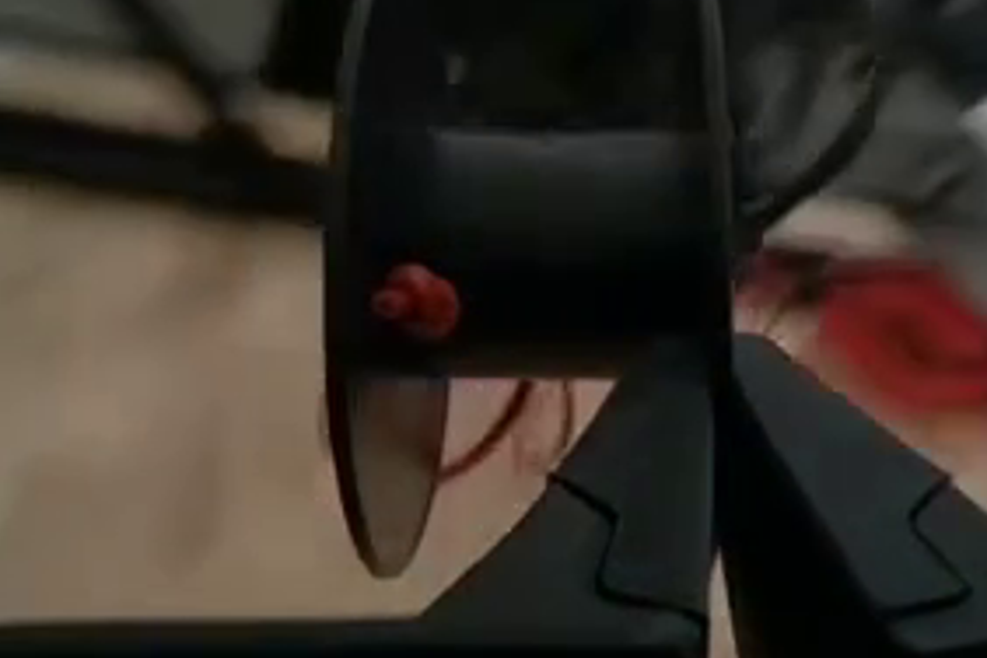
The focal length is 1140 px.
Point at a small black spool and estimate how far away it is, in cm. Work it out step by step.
Pixel: (568, 222)
Opposite edges: (327, 257), (729, 257)
Span in the image = 729 - 327 = 402 px
Real span ≈ 3.9 cm
Depth = focal length * real span / span in the image = 1140 * 3.9 / 402 = 11.1 cm
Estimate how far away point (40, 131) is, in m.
0.71
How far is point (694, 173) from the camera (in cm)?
11.7
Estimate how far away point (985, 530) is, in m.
0.07
